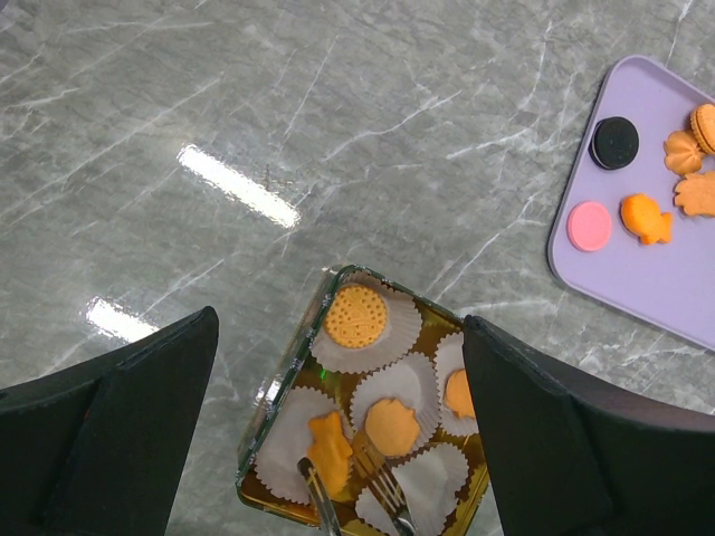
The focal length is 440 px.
I'm about to grab the orange fish seen at (x=641, y=217). How wide is it, in mm? A rough figure will do. Answer in JSON.
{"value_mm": 32}
Report the point-to-point distance between the pink disc seen at (x=589, y=223) and the orange fish seen at (x=641, y=217). (in mm) A rough figure will do. Answer in JSON.
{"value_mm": 48}
How far is the purple tray seen at (x=661, y=284) from where the picture was taken, in mm? A rough figure will do. Answer in JSON.
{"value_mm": 415}
